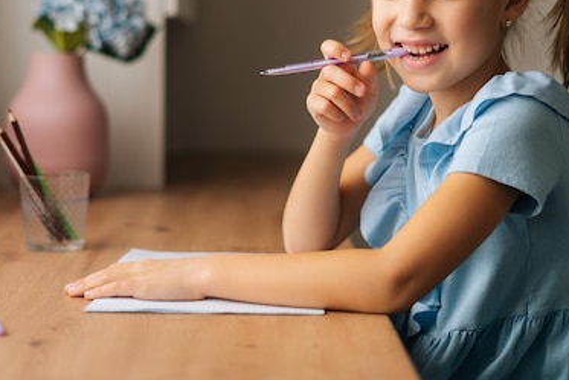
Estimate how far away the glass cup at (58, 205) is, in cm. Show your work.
Edge pixels: (54, 173), (54, 251)
Actual span ≈ 9.4 cm
Span in the image = 251 − 173 = 78 px
Focal length ≈ 1100 px
Distance from the camera = focal length × actual span ÷ span in the image = 1100 × 9.4 ÷ 78 = 132.6 cm
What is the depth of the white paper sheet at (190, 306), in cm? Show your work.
Edge pixels: (86, 306), (324, 310)
Actual span ≈ 21.6 cm
Span in the image = √((324 − 86)² + (310 − 306)²) = 238 px
Distance from the camera = focal length × actual span ÷ span in the image = 1100 × 21.6 ÷ 238 = 99.8 cm
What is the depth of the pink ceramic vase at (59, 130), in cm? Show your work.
Edge pixels: (32, 54), (96, 191)
Actual span ≈ 24.0 cm
Span in the image = √((96 − 32)² + (191 − 54)²) = 151 px
Distance from the camera = focal length × actual span ÷ span in the image = 1100 × 24.0 ÷ 151 = 174.8 cm
